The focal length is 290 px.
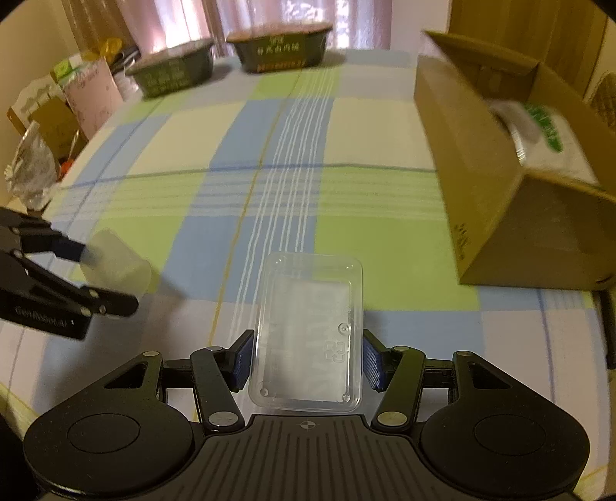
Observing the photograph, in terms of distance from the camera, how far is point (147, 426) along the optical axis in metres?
0.049

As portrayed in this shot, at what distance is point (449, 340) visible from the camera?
20.1cm

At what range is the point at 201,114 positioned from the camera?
0.408 meters

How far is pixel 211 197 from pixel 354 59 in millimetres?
455

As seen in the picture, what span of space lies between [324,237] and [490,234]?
144mm

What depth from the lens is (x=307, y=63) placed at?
1.513ft

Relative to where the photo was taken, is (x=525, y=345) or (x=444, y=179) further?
(x=444, y=179)

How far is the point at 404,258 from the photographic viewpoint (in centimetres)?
24.3

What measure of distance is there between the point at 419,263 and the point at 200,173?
0.893ft

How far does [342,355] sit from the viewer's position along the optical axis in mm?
123

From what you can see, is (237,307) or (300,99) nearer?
(237,307)

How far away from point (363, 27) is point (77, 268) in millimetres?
1520

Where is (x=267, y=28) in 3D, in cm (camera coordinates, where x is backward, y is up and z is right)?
(-41.8, 46.8, -8.0)

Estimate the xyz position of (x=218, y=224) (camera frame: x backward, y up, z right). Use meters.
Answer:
(-0.281, 0.043, -0.092)

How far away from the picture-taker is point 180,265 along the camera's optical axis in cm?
25.8

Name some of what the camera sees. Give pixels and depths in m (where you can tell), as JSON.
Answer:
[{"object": "cup", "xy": [115, 262], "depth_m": 0.186}, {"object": "clear rectangular plastic tray", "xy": [308, 331]}, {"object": "open cardboard box", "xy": [496, 185], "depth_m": 0.151}]

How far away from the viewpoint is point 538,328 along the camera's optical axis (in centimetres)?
19.3

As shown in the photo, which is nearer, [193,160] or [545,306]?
[545,306]
